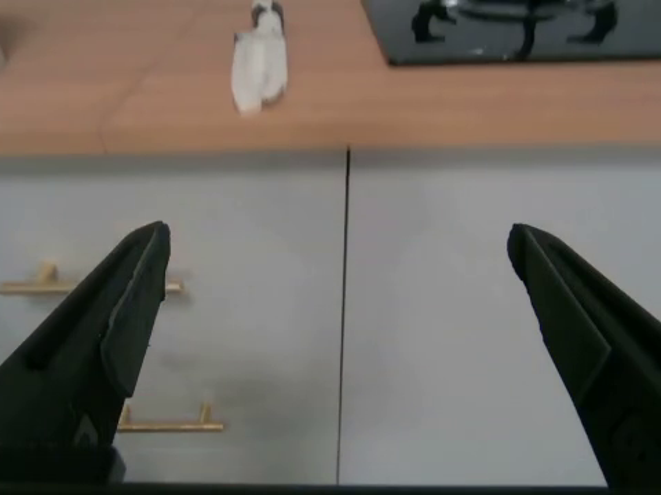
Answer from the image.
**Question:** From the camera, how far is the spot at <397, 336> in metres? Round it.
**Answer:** 0.48

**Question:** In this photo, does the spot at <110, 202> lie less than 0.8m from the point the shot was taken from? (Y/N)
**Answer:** Y

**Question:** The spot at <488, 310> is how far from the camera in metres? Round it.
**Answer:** 0.46

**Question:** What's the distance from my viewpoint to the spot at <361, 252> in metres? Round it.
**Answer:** 0.39

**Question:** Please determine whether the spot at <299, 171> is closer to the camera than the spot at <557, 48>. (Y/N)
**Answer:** Y

